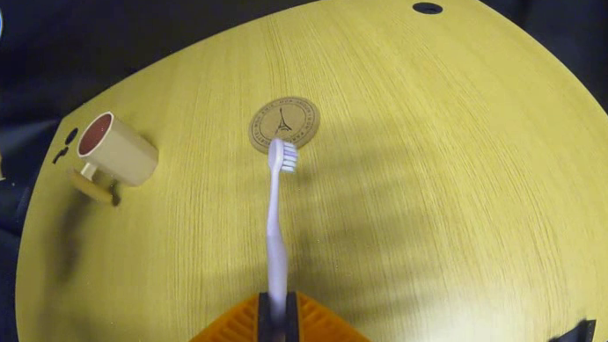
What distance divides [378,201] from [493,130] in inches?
6.64

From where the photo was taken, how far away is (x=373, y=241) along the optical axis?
0.241 meters

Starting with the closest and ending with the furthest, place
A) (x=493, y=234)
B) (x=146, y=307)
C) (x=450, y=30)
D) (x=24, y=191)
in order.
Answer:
(x=493, y=234) → (x=146, y=307) → (x=450, y=30) → (x=24, y=191)

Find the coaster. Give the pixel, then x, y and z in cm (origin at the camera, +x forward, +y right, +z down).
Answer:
[285, 123], at (33.6, -2.1, -6.5)

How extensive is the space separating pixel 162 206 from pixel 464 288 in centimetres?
34.6

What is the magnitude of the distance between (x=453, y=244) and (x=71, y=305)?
0.506 m

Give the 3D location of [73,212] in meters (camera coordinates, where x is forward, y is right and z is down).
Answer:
(0.364, -0.395, 0.082)

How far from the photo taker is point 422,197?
0.250 metres

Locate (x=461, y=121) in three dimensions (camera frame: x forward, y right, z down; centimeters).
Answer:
(28.2, 18.1, -6.3)

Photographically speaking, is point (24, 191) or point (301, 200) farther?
point (24, 191)

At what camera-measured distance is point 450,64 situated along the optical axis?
330 mm

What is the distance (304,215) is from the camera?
27.0cm

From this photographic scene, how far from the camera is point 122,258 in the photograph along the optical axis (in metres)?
0.290

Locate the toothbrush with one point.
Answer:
[275,227]

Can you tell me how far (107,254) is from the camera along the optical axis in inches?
11.77

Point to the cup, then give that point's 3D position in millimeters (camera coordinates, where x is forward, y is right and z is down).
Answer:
[118, 154], at (296, -229, -25)

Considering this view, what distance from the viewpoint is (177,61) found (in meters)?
0.507

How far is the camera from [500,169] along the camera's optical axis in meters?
0.240

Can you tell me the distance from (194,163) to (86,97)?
50.3cm

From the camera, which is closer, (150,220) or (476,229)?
(476,229)
